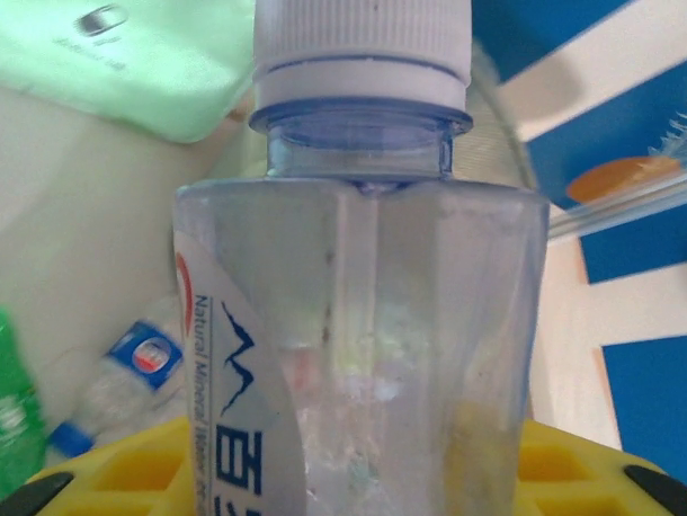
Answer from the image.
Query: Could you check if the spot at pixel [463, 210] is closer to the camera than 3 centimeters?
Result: no
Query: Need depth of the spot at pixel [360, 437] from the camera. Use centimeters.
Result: about 6.1 centimeters
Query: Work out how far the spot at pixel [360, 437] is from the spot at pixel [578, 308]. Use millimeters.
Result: about 875 millimeters
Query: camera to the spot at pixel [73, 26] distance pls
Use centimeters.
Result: about 34.7 centimeters
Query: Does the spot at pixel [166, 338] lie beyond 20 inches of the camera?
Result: no
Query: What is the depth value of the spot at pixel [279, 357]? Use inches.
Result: about 2.3 inches
